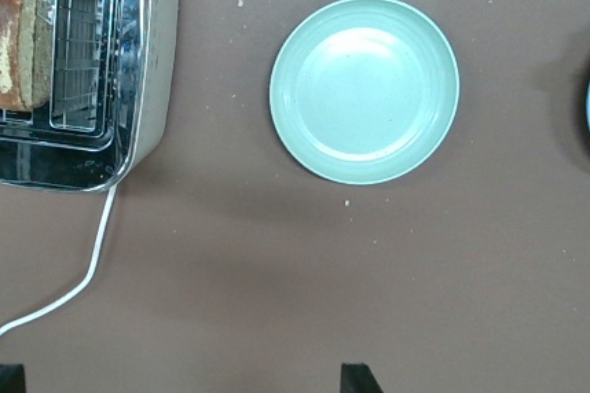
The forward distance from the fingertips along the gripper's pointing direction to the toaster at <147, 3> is 261 millimetres.
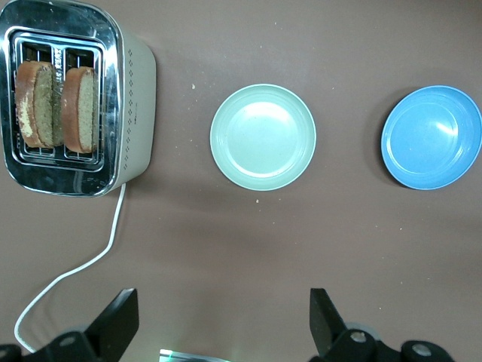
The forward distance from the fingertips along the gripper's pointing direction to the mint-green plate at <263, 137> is 410 millimetres.
